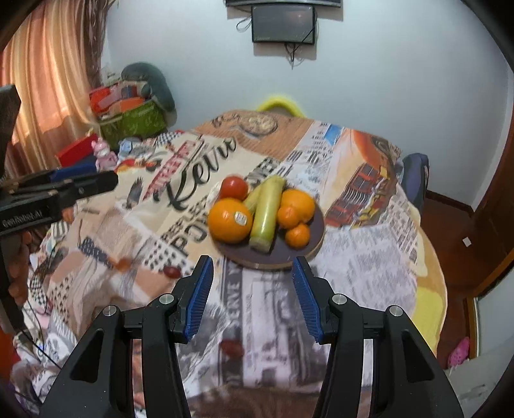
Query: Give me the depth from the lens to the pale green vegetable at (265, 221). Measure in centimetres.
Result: 28.7 centimetres
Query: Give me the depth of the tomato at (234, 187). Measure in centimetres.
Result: 31.8 centimetres
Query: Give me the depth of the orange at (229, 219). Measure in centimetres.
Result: 27.2 centimetres
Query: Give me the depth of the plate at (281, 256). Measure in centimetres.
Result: 28.5 centimetres
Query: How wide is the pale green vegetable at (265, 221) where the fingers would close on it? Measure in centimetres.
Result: 3.2 centimetres
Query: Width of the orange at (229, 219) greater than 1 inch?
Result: yes
